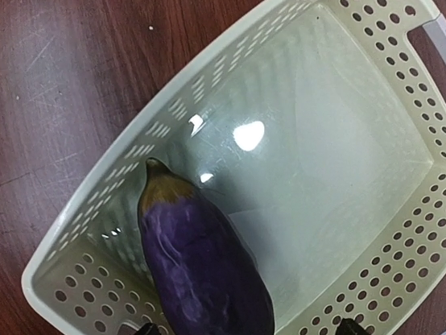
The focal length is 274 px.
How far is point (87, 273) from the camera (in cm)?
15.7
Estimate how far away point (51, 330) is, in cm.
19.7
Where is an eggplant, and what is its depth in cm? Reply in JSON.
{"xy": [204, 274], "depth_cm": 14.7}
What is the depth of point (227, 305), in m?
0.148
